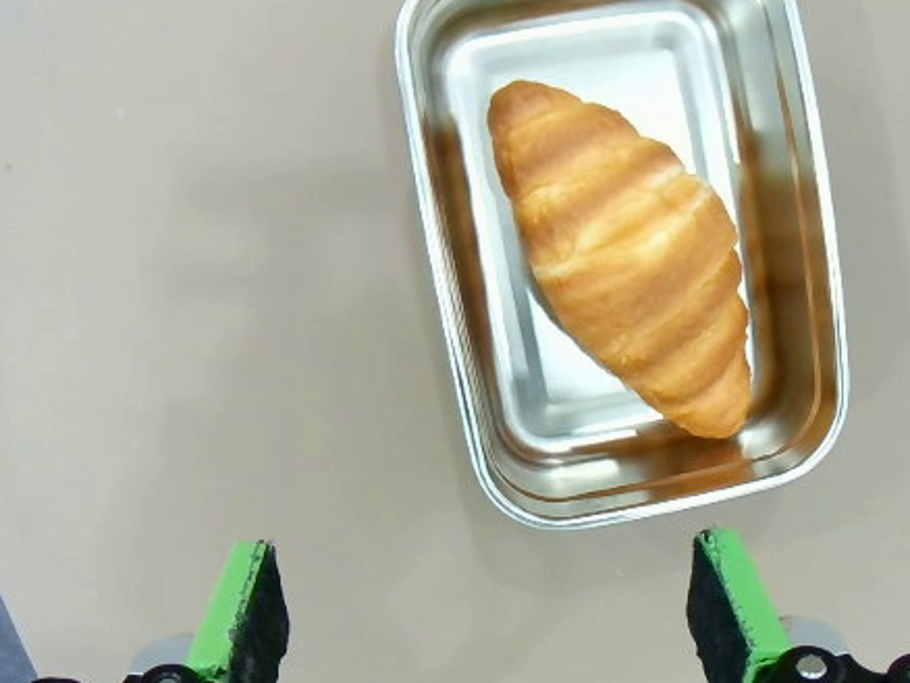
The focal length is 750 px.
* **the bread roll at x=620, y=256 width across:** 0.07 meters.
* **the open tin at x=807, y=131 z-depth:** 0.25 meters.
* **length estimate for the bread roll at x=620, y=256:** 0.13 meters.
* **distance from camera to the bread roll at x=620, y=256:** 0.25 meters.
